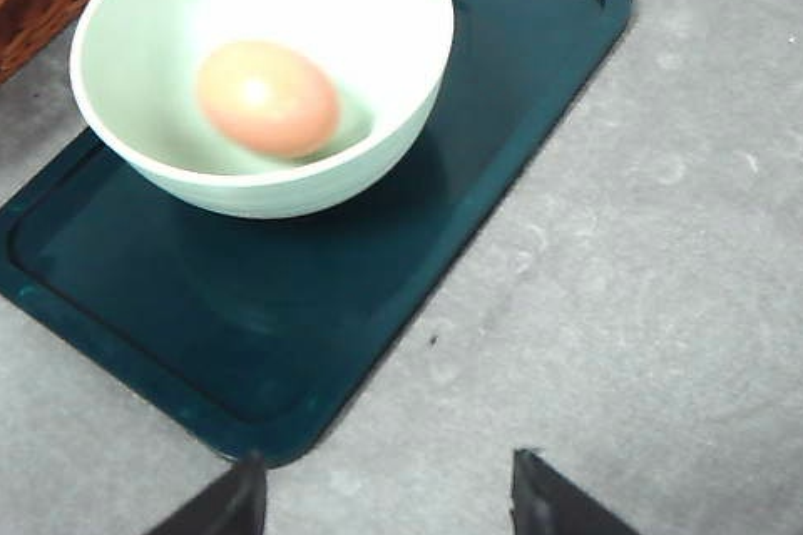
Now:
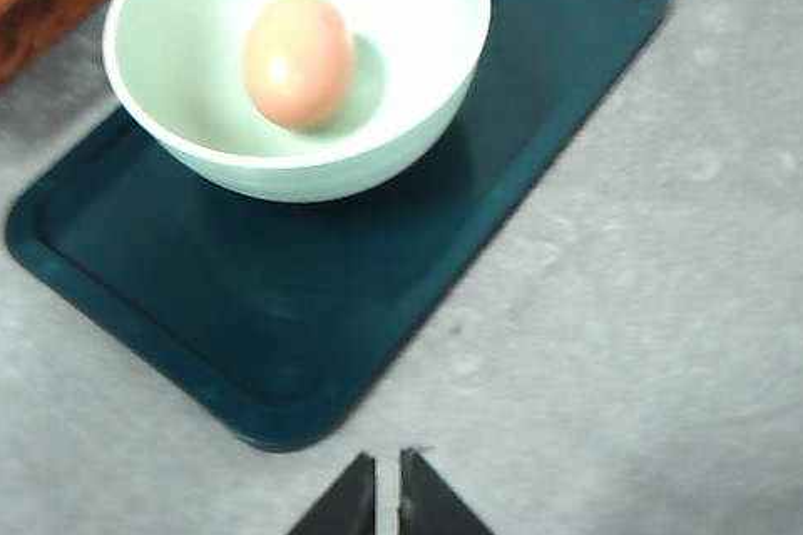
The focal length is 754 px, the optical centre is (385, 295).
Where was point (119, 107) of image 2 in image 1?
[87, 128]
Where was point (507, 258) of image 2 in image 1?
[482, 267]
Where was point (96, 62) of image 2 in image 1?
[64, 83]
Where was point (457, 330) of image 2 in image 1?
[434, 340]
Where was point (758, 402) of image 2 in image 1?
[732, 400]
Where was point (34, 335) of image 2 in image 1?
[9, 360]
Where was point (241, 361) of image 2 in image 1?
[220, 379]
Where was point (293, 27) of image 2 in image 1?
[261, 44]
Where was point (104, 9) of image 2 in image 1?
[71, 30]
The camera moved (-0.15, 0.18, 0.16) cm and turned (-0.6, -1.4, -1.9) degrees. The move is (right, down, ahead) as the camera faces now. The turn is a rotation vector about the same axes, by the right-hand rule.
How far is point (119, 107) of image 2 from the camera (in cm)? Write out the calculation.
In image 1: (87, 128)
Lens distortion: small
Corrected for the turn = (87, 128) rotated by (0.6, 1.4, 1.9) degrees = (113, 112)
Disparity in x = 113 - 119 = -6 px, too small to triangulate
Estimated depth ≈ 32.4 cm
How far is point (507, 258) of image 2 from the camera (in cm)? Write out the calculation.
In image 1: (482, 267)
Lens distortion: small
Corrected for the turn = (482, 267) rotated by (0.6, 1.4, 1.9) degrees = (502, 263)
Disparity in x = 502 - 507 = -5 px, too small to triangulate
Estimated depth ≈ 28.3 cm
